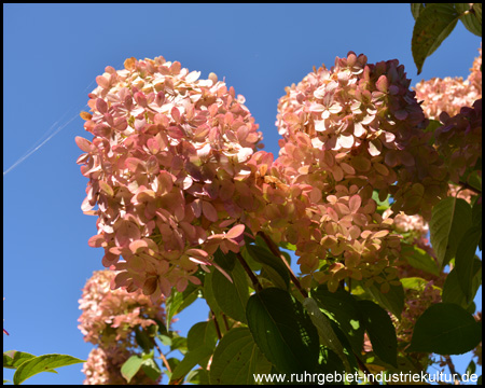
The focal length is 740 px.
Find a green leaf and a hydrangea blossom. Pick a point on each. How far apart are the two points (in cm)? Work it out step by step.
Green leaf: at (282, 331), depth: about 59.9 cm
Hydrangea blossom: at (167, 172), depth: about 56.9 cm
Offset across the image: about 15.7 cm
Depth offset = 59.9 - 56.9 = 3.0 cm
Straight-line distance = sqrt(offset across the image^2 + depth offset^2) = sqrt(15.7^2 + 3.0^2) = 16.0 cm
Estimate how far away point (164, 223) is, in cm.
56.0
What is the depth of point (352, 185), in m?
0.67
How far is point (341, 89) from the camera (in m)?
0.70
